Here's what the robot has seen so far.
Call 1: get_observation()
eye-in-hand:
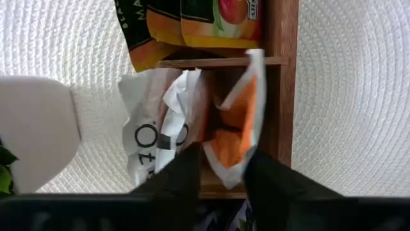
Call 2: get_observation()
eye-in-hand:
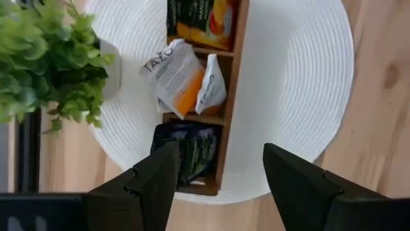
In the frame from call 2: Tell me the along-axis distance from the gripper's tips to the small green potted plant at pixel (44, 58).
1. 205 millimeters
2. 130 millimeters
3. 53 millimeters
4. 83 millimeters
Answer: 3
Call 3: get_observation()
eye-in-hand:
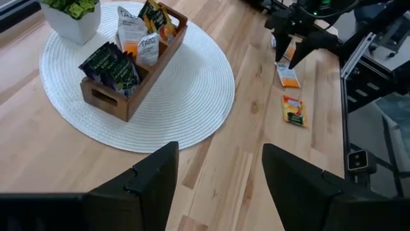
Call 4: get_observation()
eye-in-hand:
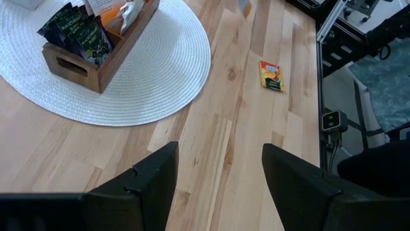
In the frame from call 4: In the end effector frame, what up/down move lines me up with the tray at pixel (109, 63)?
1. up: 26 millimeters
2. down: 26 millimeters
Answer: 1
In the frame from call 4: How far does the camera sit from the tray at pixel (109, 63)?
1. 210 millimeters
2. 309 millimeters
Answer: 2
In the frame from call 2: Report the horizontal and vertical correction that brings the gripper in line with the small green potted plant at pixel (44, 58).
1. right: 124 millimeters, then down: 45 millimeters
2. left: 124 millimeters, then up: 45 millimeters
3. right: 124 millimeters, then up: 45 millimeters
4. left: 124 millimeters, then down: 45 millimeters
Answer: 2
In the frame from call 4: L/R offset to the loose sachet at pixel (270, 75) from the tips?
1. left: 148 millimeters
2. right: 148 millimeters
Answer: 2
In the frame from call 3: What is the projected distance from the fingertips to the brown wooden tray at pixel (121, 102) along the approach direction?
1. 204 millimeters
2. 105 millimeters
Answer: 1
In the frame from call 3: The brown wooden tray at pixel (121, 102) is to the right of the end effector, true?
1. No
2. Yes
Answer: 1
